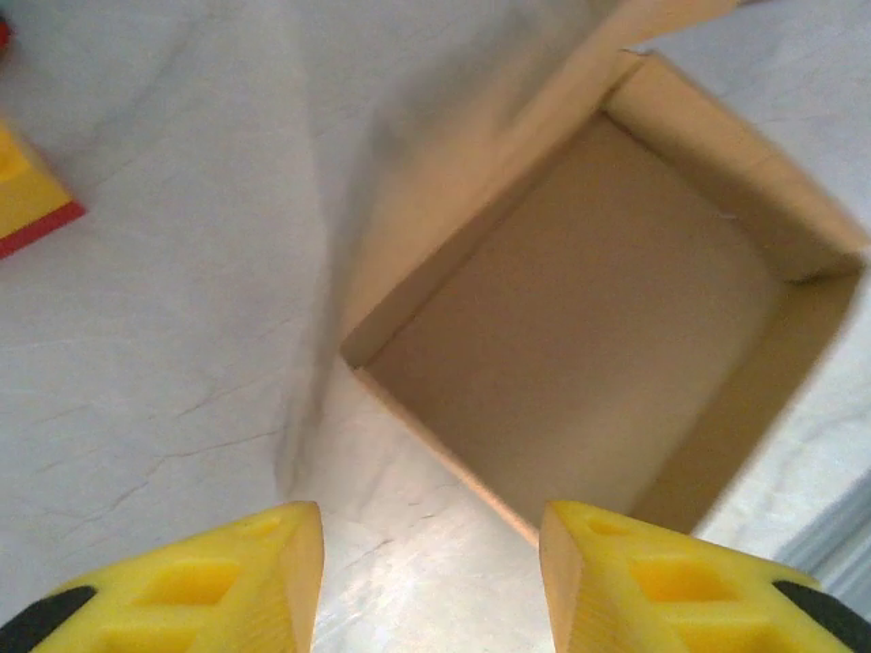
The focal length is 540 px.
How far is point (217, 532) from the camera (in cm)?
7.8
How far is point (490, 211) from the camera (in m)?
0.261
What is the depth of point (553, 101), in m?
0.281
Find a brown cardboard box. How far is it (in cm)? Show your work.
Pixel: (603, 282)
Edges: (437, 453), (756, 133)
Apparent size = sqrt((756 - 437)^2 + (453 - 133)^2) = 452 px
Physical size: about 21.0 cm
Depth = focal length * physical size / apparent size = 540 * 21.0 / 452 = 25.1 cm
